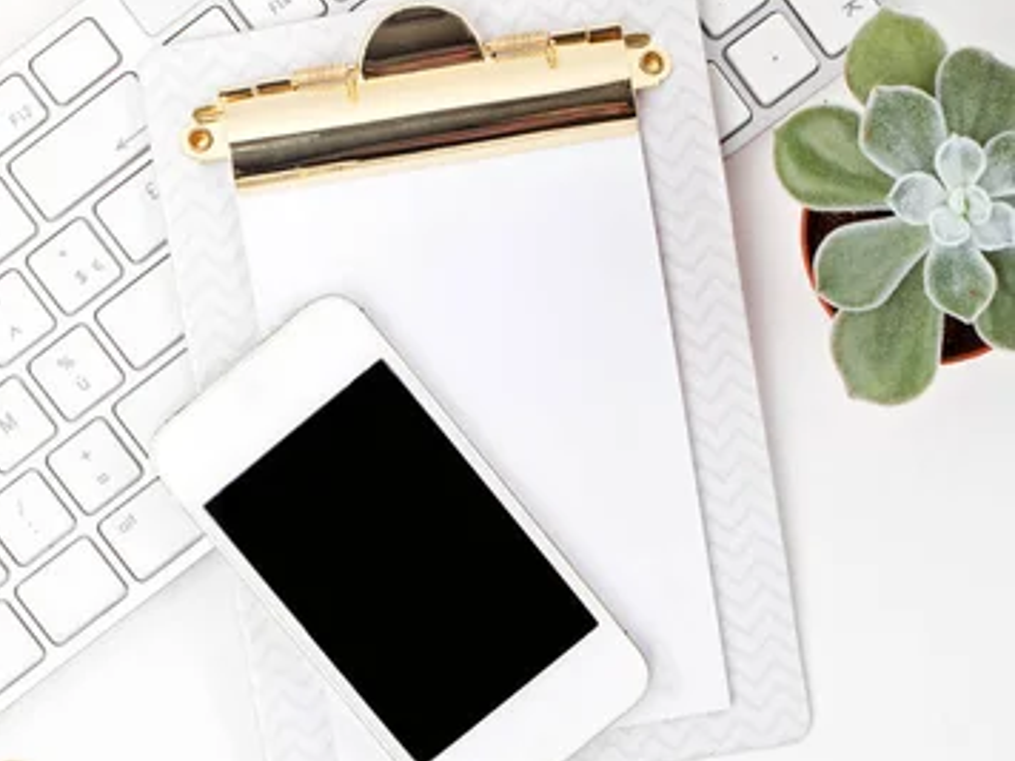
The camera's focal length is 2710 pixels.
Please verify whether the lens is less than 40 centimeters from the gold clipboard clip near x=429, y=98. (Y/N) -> N
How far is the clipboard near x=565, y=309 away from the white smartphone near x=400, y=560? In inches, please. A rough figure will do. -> Approx. 3 inches
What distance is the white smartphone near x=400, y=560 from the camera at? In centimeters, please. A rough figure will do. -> Approx. 61 centimeters
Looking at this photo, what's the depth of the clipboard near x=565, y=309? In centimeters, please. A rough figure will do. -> Approx. 61 centimeters
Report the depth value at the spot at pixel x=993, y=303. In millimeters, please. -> Approx. 573 millimeters
